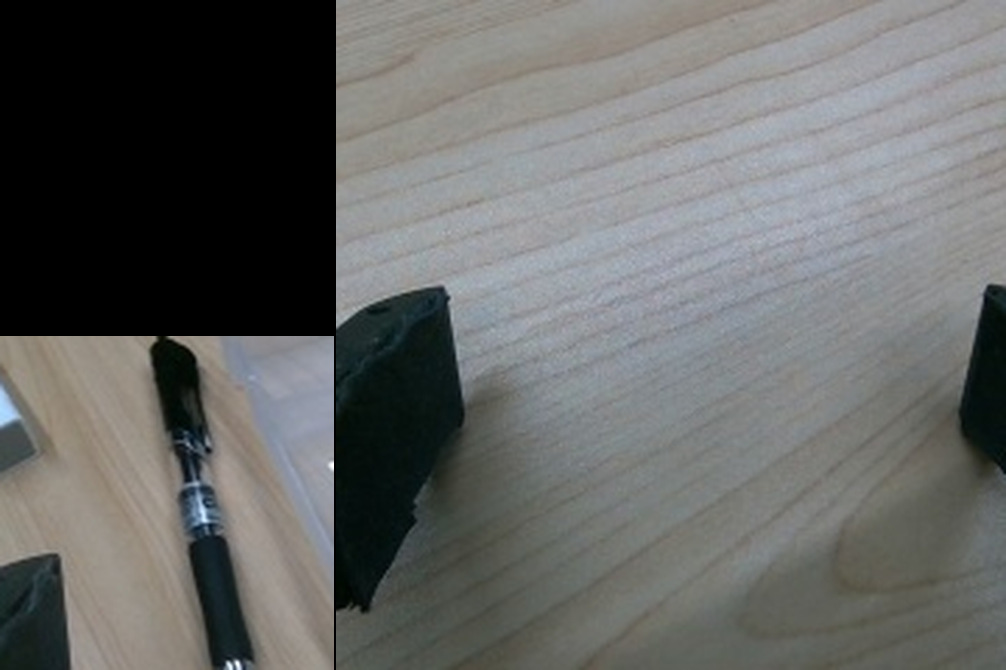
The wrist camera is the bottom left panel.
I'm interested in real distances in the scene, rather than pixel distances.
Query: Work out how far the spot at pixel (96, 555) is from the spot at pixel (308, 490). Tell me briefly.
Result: Close to 6.7 centimetres.
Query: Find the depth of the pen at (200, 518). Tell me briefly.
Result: Maybe 19.1 centimetres.
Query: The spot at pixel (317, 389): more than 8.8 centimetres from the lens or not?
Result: Yes
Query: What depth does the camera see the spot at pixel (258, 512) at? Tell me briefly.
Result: Looks like 20.2 centimetres.
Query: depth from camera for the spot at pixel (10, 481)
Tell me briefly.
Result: I'd estimate 22.7 centimetres.
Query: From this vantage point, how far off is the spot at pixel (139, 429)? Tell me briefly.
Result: I'd say 23.0 centimetres.
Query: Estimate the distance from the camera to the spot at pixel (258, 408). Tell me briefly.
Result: I'd estimate 21.7 centimetres.
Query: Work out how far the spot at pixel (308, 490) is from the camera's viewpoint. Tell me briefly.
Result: The spot at pixel (308, 490) sits about 20.2 centimetres away.
